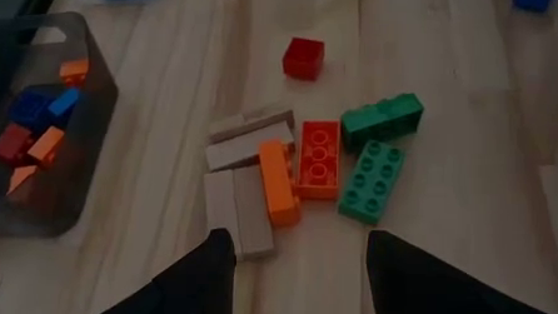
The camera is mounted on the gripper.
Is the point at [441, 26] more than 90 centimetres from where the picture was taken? No.
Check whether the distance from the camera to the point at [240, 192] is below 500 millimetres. Yes.
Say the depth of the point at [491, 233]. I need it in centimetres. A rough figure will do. Depth: 30 centimetres.
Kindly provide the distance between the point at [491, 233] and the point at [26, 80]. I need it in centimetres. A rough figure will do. ~48 centimetres
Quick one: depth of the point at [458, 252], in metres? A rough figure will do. I'd estimate 0.30 metres.
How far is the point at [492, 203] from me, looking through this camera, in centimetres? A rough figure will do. I'd estimate 31 centimetres.
